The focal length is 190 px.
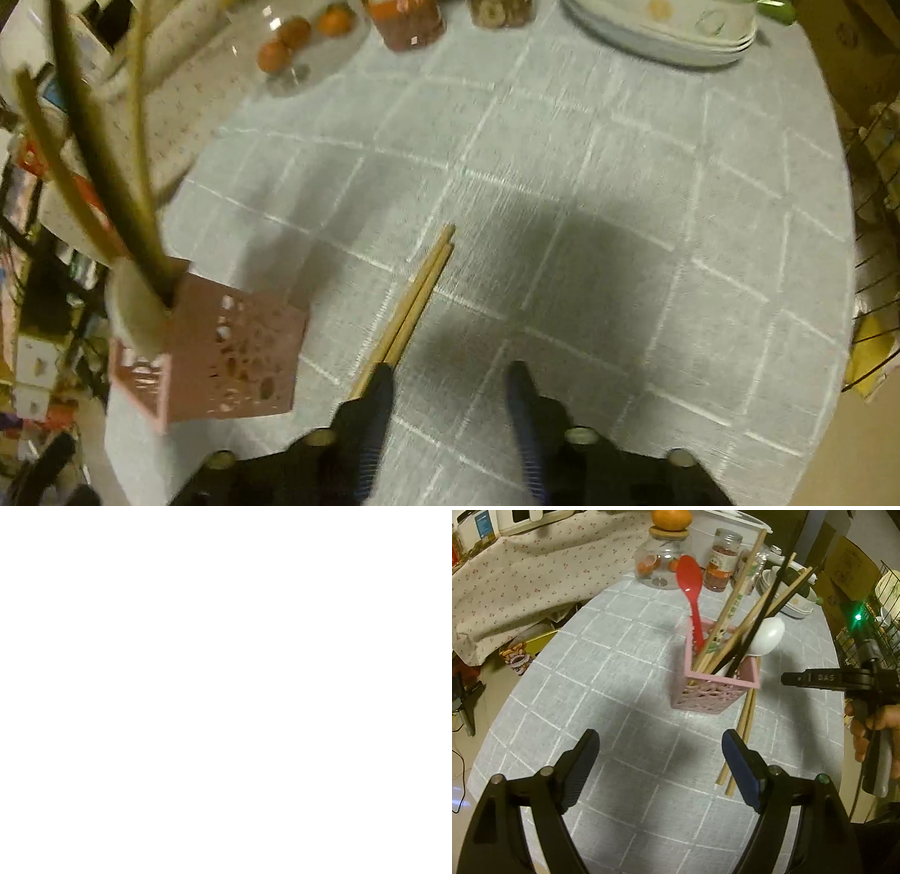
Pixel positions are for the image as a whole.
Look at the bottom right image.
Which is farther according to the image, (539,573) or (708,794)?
(539,573)

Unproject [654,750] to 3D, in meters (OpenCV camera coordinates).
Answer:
(-0.028, 0.078, 0.243)

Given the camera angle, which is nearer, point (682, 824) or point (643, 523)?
point (682, 824)

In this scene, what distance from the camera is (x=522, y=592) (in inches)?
14.51

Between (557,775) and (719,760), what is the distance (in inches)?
8.73

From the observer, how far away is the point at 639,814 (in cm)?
20.2

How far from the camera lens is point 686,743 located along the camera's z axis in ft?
0.832

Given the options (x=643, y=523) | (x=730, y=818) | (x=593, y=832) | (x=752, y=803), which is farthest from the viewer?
(x=643, y=523)

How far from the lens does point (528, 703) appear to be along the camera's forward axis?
23.4 centimetres

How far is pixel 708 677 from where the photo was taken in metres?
0.183

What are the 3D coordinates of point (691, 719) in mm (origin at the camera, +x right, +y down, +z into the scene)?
(22, 40, 270)

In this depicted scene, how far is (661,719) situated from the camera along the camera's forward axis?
26.3 cm

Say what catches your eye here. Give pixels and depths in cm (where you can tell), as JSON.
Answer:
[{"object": "grey checked tablecloth", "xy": [606, 673], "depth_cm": 27.9}, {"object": "wire dish rack", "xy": [884, 618]}, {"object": "red spoon", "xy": [690, 590], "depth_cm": 18.4}, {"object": "glass jar", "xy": [664, 559]}, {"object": "orange", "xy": [671, 516]}, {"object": "white spoon", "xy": [766, 636], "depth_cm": 17.6}]

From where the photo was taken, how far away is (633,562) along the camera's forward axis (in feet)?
1.767

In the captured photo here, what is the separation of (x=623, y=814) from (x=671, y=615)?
34.9cm

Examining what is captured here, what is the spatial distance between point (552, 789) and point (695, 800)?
0.203m

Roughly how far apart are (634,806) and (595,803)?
2.02 inches

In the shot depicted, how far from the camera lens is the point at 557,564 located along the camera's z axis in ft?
1.314
